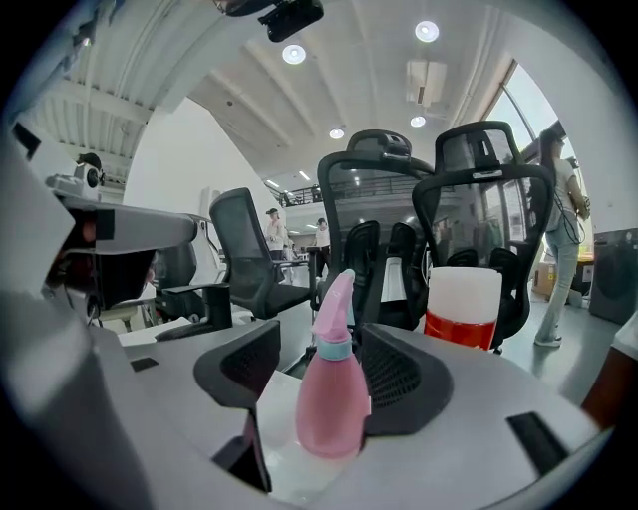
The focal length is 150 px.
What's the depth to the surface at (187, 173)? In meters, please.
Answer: Approximately 1.982 m.
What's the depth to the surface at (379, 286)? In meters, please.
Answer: Approximately 0.497 m.
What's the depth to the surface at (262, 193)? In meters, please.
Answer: Approximately 3.843 m.
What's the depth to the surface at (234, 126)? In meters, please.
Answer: Approximately 3.917 m.
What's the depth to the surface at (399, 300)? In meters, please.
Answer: Approximately 0.491 m.
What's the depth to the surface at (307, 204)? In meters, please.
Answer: Approximately 5.802 m.
